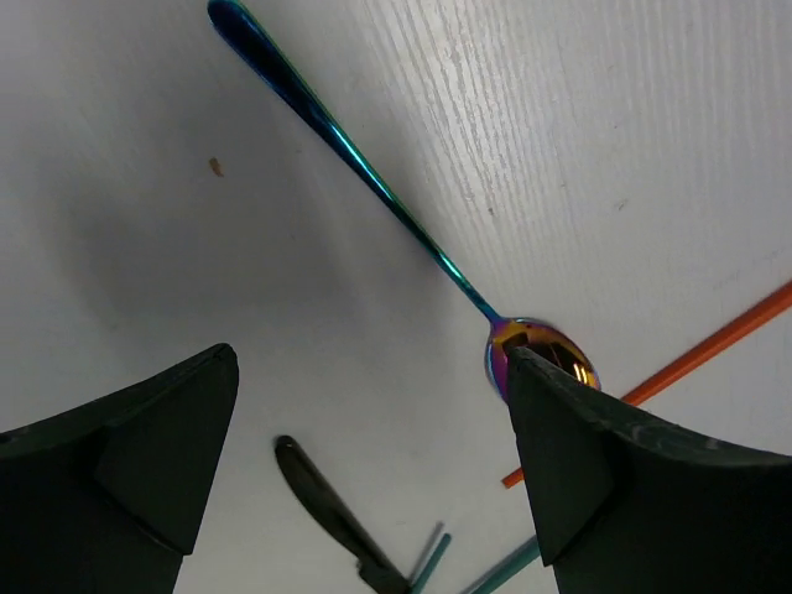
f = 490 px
Prompt: What lateral offset separates the teal chopstick @ (443,543) from the gripper's fingertips in cm? Answer in JSON. Count right as positive.
Response: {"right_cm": 3.7}

Prompt: Estimate the left/right move needed to align the gripper with the dark serrated knife @ (303,477). Report lengths in cm. Answer in JSON. Positive means right.
Response: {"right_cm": -3.5}

